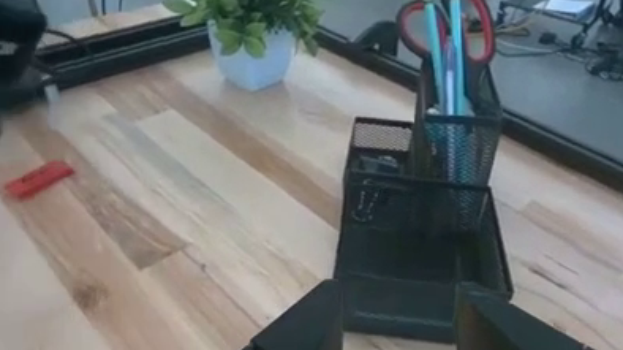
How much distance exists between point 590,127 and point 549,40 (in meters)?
0.965

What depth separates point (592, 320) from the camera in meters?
0.325

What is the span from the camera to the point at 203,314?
1.088 feet

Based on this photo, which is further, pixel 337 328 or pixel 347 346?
pixel 347 346

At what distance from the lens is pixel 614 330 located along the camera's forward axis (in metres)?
0.319

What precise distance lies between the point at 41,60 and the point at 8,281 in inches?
12.47

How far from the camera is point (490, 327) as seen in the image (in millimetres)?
81

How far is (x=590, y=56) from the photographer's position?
2.798 metres

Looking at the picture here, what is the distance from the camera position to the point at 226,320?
0.327 m

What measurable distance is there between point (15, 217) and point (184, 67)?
27.9 cm

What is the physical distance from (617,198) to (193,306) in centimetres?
36.6

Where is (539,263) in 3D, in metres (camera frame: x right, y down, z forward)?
(0.171, 0.066, 0.368)

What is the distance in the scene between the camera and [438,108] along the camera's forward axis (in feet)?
1.274

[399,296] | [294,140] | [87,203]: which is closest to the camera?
[399,296]

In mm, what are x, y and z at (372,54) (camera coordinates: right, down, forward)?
(75, -145, 630)

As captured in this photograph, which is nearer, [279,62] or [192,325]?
[192,325]

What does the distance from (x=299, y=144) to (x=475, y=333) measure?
0.412 m

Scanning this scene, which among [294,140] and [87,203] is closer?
[87,203]

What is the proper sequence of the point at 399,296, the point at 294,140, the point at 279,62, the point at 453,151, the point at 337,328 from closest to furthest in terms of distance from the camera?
the point at 337,328
the point at 399,296
the point at 453,151
the point at 294,140
the point at 279,62

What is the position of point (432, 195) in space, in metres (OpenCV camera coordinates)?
(0.088, 0.015, 0.369)

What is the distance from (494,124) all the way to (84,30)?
0.543m

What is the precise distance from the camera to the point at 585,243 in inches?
15.26

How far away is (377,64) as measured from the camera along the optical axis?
0.624 meters
